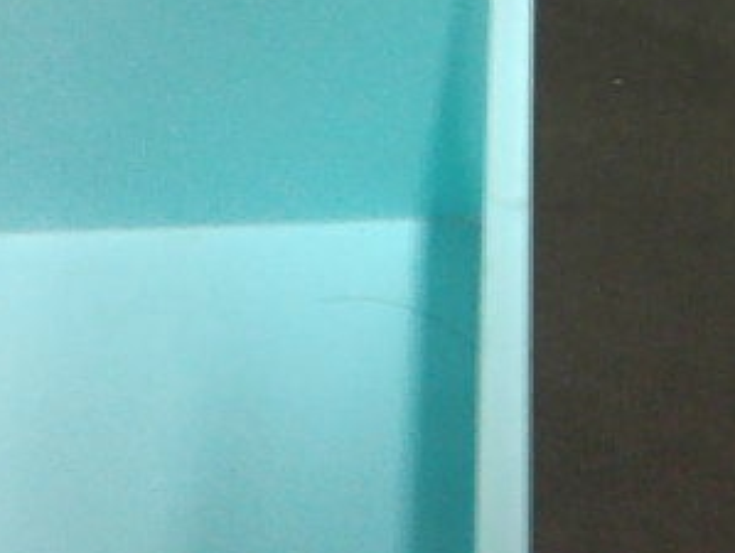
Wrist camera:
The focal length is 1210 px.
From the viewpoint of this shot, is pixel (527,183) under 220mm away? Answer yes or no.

Yes

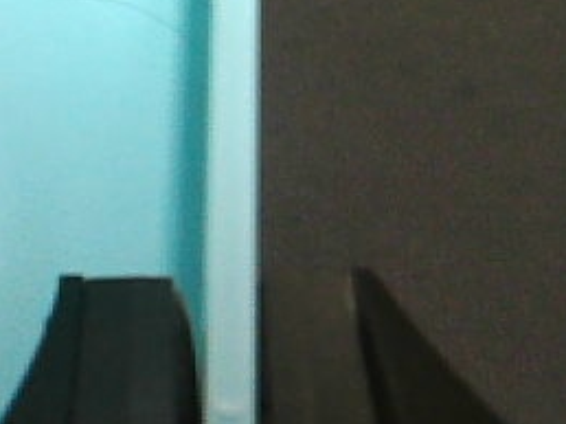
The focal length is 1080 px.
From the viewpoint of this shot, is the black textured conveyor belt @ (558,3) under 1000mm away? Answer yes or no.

Yes

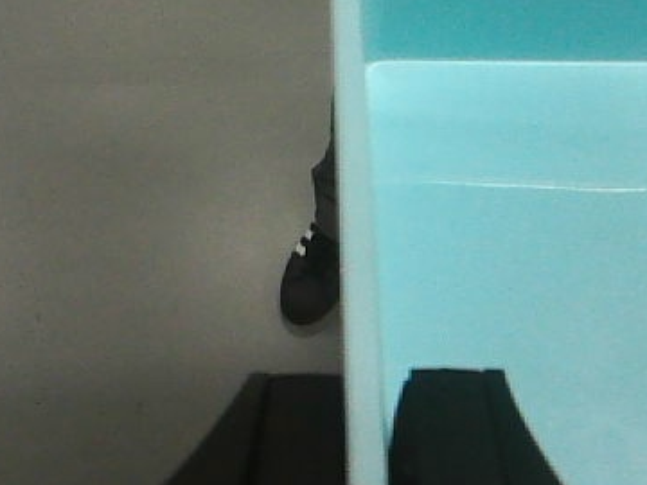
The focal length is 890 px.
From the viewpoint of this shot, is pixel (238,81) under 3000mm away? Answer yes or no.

Yes

